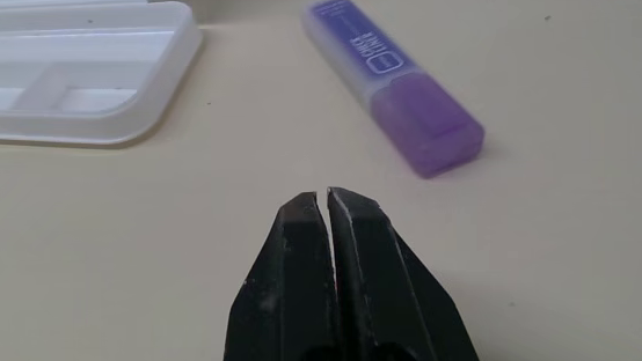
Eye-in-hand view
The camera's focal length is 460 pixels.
Not the length, the width: how wide is the purple marker at (392, 81), in centimeters? A rough figure will do. Format: JSON
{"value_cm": 3}

